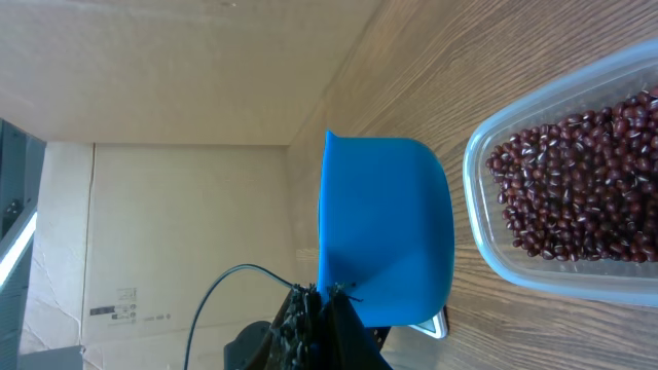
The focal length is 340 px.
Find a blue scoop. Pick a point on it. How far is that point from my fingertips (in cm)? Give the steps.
Where the fingertips would meet: pixel (325, 305), depth ≈ 9.5 cm
Blue scoop: pixel (387, 225), depth ≈ 10.1 cm
Ahead = object depth - fingertip depth = 10.1 - 9.5 = 0.6 cm
Right of the fingertips ≈ 1.9 cm
Down from the fingertips ≈ -2.2 cm
Straight-line distance = √(ahead² + right² + down²) = √(0.6² + 1.9² + (-2.2)²) = 3.0 cm
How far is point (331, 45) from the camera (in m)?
0.62
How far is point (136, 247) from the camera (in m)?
1.03
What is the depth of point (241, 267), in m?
1.14
